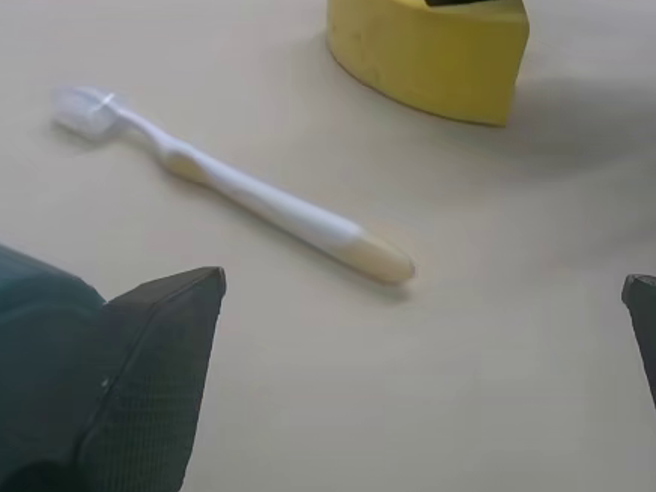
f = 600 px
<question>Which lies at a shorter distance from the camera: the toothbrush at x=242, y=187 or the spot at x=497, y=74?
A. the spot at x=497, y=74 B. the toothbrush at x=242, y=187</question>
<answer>B.</answer>
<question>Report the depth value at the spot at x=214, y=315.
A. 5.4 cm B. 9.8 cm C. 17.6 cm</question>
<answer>B.</answer>
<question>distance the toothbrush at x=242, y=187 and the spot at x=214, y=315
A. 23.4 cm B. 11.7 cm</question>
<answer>B.</answer>
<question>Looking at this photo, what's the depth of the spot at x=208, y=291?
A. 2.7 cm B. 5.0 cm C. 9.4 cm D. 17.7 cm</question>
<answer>C.</answer>
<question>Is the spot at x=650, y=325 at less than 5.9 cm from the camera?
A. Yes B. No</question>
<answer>B.</answer>
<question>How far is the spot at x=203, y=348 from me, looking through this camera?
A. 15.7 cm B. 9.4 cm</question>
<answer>B.</answer>
